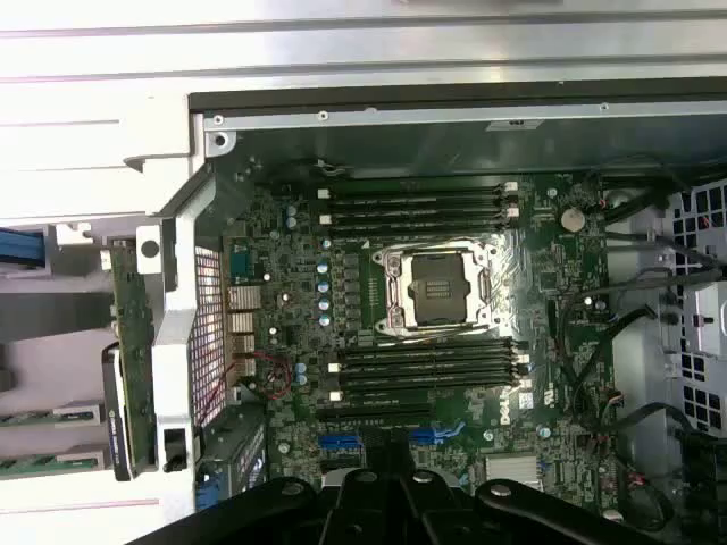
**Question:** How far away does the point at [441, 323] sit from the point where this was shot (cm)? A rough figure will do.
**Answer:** 36 centimeters, roughly.

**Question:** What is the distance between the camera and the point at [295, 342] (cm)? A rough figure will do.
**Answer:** Approximately 36 centimeters.

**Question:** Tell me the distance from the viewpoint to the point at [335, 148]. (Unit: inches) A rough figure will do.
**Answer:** Its depth is about 10 inches.

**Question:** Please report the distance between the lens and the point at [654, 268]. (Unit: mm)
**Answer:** Its depth is about 367 millimeters.

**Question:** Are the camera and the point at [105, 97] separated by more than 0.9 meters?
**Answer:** No

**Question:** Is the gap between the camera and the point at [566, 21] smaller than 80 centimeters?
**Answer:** Yes

